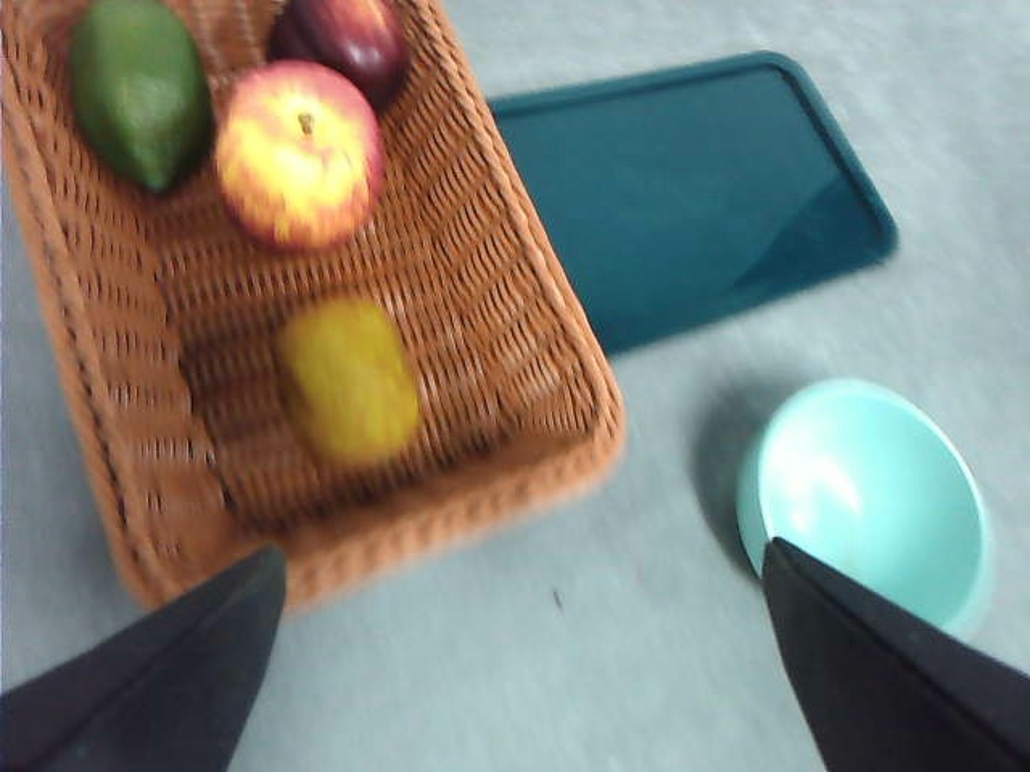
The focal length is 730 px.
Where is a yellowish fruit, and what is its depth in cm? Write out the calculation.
Pixel: (350, 381)
Edges: (321, 304), (379, 464)
Apparent size = √((379 − 321)² + (464 − 304)²) = 170 px
Actual size ≈ 6.9 cm
Distance from the camera = focal length × actual size / apparent size = 730 × 6.9 / 170 = 29.6 cm
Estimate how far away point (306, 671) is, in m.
0.300
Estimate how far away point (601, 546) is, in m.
0.352
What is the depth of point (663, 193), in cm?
43.3
